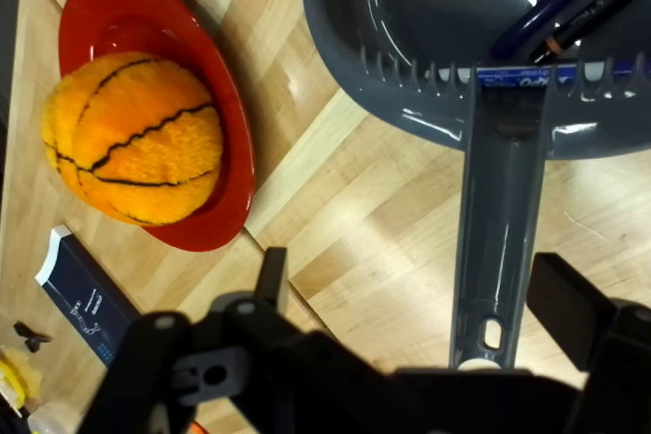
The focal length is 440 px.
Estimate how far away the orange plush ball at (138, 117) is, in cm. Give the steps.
Physical span ≈ 12.8 cm
Edge pixels: (109, 216), (157, 56)
Span in pixels = √((157 - 109)² + (216 - 56)²) = 167 px
Distance = focal length · physical span / span in pixels = 440 · 12.8 / 167 = 33.7 cm
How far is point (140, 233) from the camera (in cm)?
54.5
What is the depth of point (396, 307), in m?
0.359
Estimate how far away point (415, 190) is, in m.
0.300
